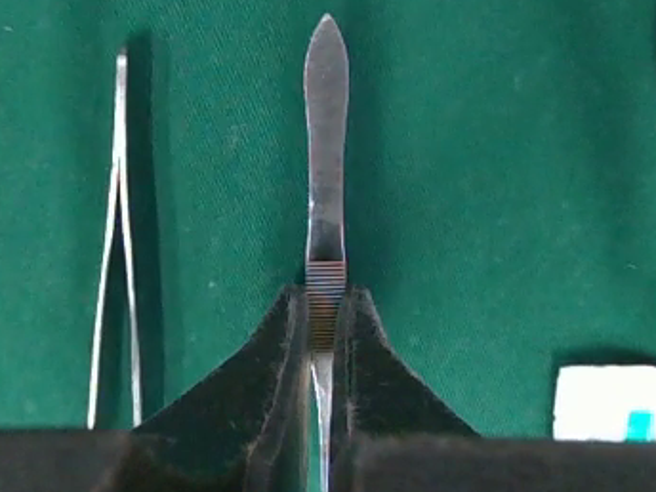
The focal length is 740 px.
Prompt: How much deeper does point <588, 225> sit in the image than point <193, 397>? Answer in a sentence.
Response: My estimate is 0.057 meters.

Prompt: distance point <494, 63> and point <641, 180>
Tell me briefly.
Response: approx 0.040 meters

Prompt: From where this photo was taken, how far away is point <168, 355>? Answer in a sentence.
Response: It's roughly 0.154 meters from the lens.

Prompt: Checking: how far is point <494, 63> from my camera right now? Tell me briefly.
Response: About 0.133 meters from the camera.

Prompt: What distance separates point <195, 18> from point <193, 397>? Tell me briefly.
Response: roughly 0.068 meters

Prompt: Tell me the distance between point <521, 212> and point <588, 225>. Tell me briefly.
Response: Estimated: 0.015 meters.

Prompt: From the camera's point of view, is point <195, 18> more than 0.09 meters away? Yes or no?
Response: yes

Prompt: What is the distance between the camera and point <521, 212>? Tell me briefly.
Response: 0.146 meters.

